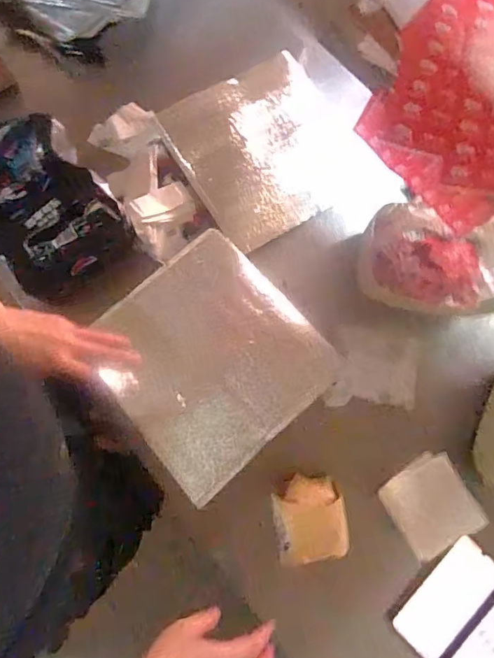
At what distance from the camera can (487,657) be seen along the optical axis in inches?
30.58

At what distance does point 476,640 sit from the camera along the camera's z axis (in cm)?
78.5

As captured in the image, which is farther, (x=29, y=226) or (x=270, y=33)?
(x=270, y=33)

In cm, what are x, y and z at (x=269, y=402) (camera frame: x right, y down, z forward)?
(2.3, 9.4, 70.8)

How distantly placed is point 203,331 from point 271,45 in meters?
0.549

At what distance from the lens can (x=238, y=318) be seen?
2.421ft

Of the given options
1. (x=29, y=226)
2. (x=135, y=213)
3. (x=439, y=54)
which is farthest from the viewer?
(x=135, y=213)

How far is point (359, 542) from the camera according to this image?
2.544ft

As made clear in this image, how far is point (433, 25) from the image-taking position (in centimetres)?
43.0

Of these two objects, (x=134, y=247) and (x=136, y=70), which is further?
(x=136, y=70)

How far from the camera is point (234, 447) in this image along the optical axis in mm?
682

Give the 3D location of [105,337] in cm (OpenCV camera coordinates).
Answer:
(-20.2, 0.7, 67.0)

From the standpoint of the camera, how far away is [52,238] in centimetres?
67.5

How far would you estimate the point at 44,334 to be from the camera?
613mm

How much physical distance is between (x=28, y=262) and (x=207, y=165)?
332 mm

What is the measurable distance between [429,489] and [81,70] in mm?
910

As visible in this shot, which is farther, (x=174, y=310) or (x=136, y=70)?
(x=136, y=70)

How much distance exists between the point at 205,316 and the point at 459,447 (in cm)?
41.3

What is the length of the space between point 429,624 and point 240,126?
0.784 m

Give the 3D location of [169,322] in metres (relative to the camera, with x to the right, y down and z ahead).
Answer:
(-0.121, -0.015, 0.726)

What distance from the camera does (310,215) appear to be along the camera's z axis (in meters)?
0.819

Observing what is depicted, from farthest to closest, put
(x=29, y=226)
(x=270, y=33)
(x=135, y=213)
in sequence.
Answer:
1. (x=270, y=33)
2. (x=135, y=213)
3. (x=29, y=226)

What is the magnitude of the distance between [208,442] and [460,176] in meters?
0.439
